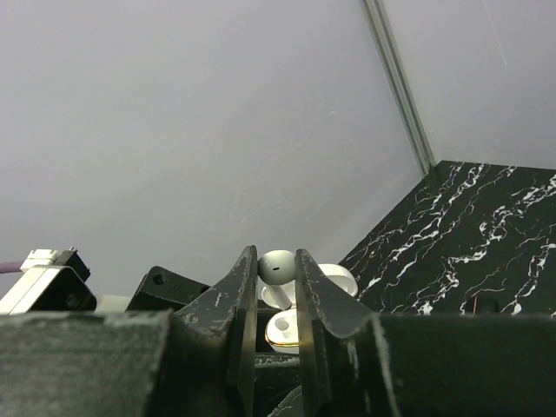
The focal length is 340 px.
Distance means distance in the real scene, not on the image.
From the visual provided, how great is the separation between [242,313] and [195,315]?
1.1cm

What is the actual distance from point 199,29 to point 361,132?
411 mm

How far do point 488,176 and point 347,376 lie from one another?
2.776 feet

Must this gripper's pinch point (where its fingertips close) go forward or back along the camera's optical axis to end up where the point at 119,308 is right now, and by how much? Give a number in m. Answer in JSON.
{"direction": "forward", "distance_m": 0.069}

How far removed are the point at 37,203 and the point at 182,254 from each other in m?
0.244

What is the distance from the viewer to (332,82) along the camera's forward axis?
0.722 meters

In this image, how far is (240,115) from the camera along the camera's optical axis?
63.8 cm

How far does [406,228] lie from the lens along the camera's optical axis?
2.471 feet

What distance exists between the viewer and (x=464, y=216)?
695mm

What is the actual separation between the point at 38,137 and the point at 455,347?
1.996 feet

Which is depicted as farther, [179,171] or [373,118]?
[373,118]

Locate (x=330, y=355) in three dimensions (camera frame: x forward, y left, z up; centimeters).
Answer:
(4.7, -0.7, -2.0)

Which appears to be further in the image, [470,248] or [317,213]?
[317,213]

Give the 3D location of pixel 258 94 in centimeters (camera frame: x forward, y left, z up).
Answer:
(64.7, 4.4, 22.5)

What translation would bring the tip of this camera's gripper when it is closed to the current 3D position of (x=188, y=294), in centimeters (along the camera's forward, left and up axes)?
(7.1, 5.8, -3.4)

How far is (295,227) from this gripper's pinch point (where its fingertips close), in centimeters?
60.5

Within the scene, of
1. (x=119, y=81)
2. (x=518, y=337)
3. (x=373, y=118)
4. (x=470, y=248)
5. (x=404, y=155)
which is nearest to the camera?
(x=518, y=337)

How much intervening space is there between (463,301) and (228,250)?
16.93 inches

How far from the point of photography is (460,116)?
2.476ft

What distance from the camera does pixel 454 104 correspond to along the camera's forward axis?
74.5 cm

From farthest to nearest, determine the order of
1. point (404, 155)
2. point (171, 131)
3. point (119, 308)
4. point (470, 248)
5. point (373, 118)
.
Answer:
point (404, 155) → point (373, 118) → point (470, 248) → point (171, 131) → point (119, 308)

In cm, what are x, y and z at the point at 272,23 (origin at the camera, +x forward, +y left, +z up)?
(63.0, 1.7, 35.3)

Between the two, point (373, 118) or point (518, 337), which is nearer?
point (518, 337)

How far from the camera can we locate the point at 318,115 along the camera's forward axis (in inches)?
28.42

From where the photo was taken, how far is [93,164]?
0.537 meters

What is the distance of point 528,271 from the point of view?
53.7 cm

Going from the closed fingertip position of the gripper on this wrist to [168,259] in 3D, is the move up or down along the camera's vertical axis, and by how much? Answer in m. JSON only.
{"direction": "down", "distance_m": 0.068}
